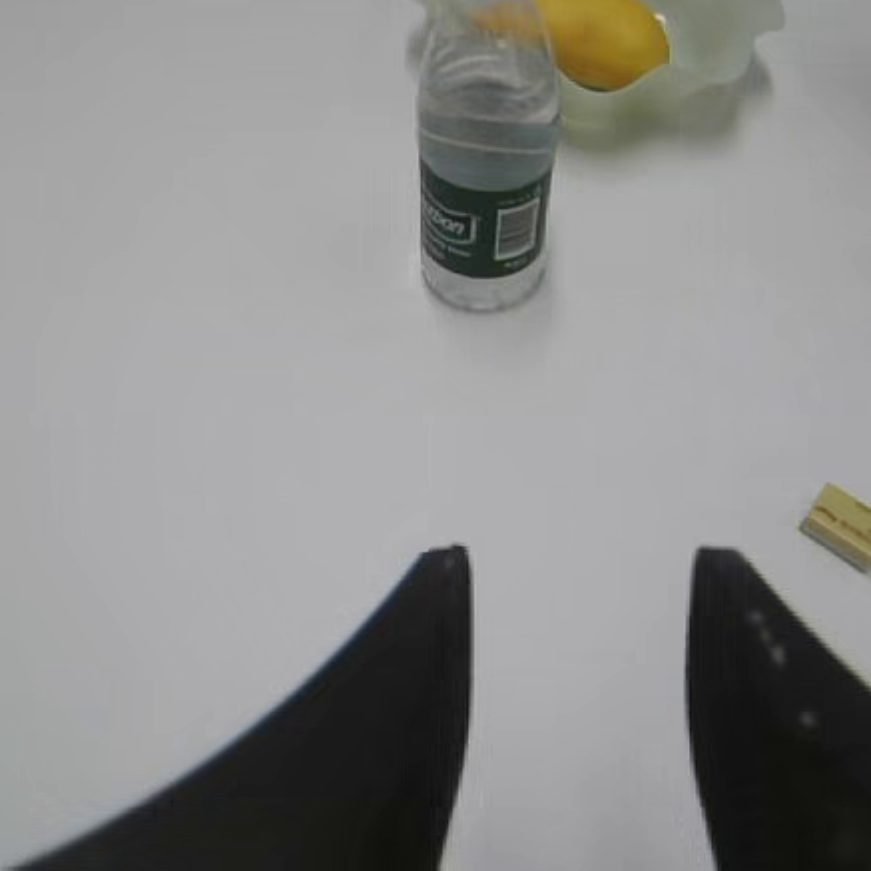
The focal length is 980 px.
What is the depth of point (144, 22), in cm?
58.5
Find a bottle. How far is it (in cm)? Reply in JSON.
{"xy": [487, 136], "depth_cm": 38.3}
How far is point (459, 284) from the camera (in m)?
0.443
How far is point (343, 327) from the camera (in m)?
0.448
